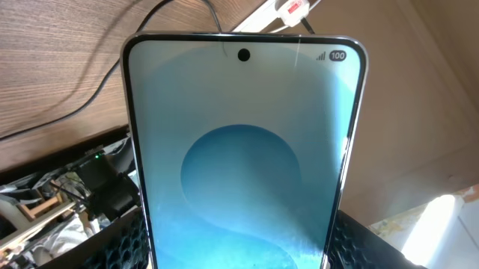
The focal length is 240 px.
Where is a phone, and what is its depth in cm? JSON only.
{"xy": [243, 100], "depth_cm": 7.3}
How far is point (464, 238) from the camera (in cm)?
220.3
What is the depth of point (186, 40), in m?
0.067
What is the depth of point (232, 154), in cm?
8.0
